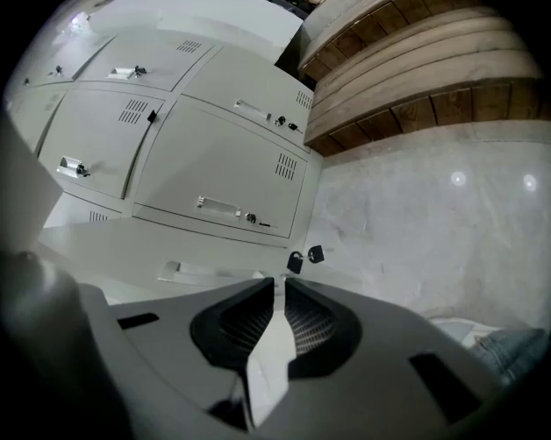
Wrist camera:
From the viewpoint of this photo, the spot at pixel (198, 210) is 29 cm away.
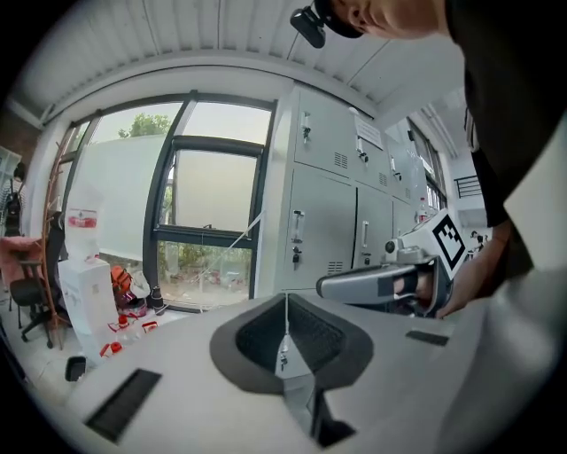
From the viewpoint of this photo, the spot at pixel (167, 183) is 103 cm away.
